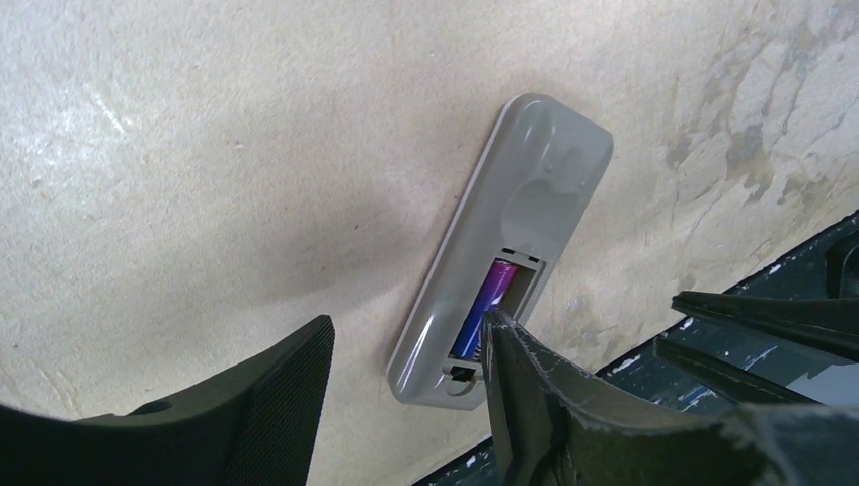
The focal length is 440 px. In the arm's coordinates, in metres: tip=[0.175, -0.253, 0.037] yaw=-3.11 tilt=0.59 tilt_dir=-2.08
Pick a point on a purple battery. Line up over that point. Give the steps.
Purple battery: at (493, 289)
Spot straight below the gripper: (391, 284)
Gap right in the picture ~ 0.036 m
Gap up in the picture ~ 0.001 m
Picture right, in the arm's axes = (cos(yaw), sin(yaw)) = (cos(-3.11), sin(-3.11)) = (-1.000, -0.032)
Picture up, in the arm's axes = (-sin(yaw), cos(yaw)) = (0.032, -1.000)
Move = gap right * picture right + gap up * picture up = 0.036 * (-1.000, -0.032) + 0.001 * (0.032, -1.000) = (-0.036, -0.002) m
New position = tip + move = (0.175, -0.253) + (-0.036, -0.002) = (0.139, -0.255) m
Length of the move = sqrt((-0.036)**2 + (-0.002)**2) = 0.036 m
Lined up before the move (within 0.02 m)? 0.036 >= 0.02, so no
